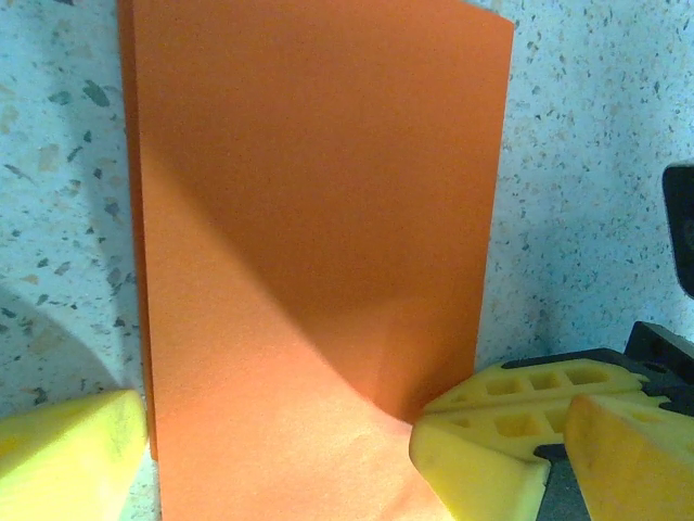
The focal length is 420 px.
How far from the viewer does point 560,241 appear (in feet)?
0.497

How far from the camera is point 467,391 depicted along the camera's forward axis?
12.9 cm

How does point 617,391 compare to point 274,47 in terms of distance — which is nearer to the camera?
point 274,47

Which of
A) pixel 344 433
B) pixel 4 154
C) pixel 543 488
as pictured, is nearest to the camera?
pixel 4 154

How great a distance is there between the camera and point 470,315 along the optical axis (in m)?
0.137

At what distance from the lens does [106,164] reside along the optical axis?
83mm

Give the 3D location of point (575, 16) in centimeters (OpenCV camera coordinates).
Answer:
(7.4, -7.9, 13.5)

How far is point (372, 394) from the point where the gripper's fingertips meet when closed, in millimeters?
32

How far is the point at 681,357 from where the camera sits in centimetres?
13.0

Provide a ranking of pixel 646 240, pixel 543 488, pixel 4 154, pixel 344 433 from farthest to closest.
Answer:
pixel 646 240 > pixel 344 433 > pixel 543 488 > pixel 4 154

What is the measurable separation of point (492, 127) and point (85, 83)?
4.15 inches

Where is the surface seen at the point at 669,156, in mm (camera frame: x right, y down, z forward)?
(135, -43, 175)

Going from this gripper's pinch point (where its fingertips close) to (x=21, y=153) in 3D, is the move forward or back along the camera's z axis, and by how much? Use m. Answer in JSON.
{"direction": "back", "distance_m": 0.017}

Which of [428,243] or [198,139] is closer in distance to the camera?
[198,139]

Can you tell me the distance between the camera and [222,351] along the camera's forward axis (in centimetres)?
10.0

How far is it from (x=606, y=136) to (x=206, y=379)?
158mm

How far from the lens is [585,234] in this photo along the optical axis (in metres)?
0.158

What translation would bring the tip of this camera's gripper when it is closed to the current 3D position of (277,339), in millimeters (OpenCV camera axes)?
(-19, -14, 13)

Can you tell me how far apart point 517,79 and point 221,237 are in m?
0.101

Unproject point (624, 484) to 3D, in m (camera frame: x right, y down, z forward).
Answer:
(0.049, 0.040, 0.074)

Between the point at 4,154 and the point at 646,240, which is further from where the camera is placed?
the point at 646,240

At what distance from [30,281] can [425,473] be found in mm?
108

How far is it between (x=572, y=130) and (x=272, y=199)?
0.109m

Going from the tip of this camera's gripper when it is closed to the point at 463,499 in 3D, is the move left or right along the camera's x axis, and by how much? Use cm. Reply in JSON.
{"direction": "right", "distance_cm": 2.9}

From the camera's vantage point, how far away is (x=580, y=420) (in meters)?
0.087

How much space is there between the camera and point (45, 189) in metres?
0.079

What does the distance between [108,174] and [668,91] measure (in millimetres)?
200
